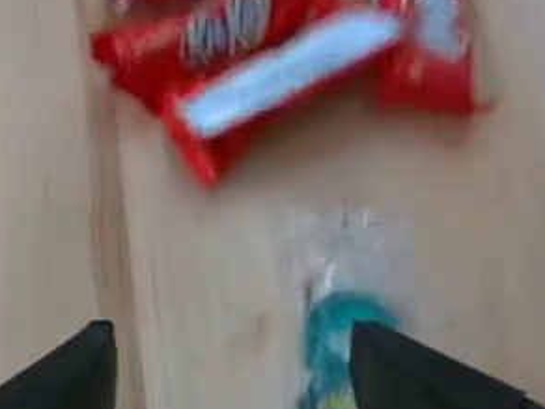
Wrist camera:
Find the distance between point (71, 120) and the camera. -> The camera sees point (71, 120) at a depth of 0.201 m.
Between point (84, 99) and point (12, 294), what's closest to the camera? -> In the comparison between point (84, 99) and point (12, 294), the closer to the camera is point (12, 294).
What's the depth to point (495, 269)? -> Point (495, 269) sits 0.187 m from the camera.
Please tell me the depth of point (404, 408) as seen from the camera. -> Looking through the camera, point (404, 408) is about 0.087 m away.
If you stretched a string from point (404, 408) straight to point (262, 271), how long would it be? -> Point (404, 408) and point (262, 271) are 0.096 m apart.
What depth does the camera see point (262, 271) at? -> The camera sees point (262, 271) at a depth of 0.180 m.
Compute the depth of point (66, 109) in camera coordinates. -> The distance from the camera to point (66, 109) is 0.203 m.
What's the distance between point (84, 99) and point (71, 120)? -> Point (84, 99) and point (71, 120) are 0.009 m apart.
